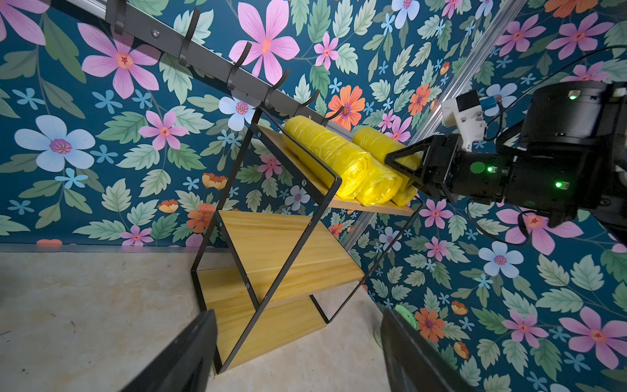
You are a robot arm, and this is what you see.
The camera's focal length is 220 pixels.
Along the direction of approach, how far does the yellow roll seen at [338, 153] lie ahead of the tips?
18.6 cm

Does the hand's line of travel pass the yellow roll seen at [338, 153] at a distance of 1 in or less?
no

